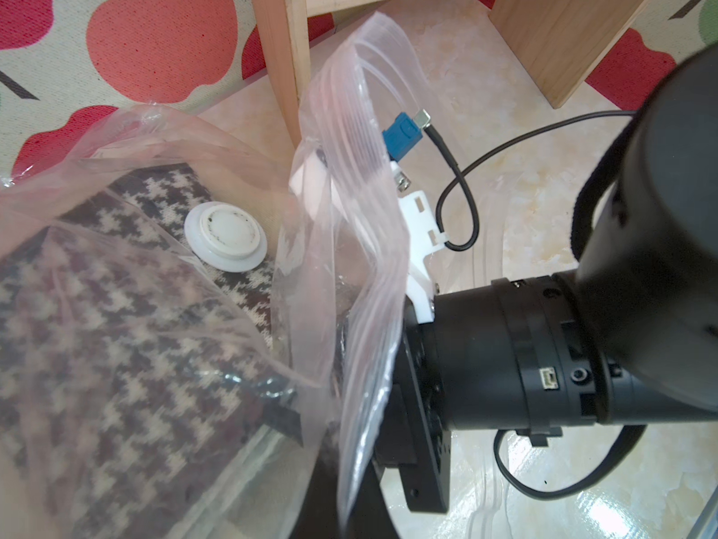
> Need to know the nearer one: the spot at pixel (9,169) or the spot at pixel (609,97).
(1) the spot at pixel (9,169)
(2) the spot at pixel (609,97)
(1) the spot at pixel (9,169)
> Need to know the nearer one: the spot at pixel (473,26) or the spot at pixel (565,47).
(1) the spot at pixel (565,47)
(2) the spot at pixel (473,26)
(1) the spot at pixel (565,47)
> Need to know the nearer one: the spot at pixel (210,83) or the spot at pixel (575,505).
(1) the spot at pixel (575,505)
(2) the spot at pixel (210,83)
(1) the spot at pixel (575,505)
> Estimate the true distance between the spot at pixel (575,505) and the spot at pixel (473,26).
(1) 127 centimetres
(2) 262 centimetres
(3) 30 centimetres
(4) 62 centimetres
(4) 62 centimetres
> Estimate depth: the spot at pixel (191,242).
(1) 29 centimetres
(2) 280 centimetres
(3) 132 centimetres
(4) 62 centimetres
(1) 29 centimetres
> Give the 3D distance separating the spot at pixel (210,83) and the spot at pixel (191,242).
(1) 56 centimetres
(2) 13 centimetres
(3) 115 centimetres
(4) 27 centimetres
(4) 27 centimetres
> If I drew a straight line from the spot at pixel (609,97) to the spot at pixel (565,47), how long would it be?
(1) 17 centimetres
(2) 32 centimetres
(1) 17 centimetres
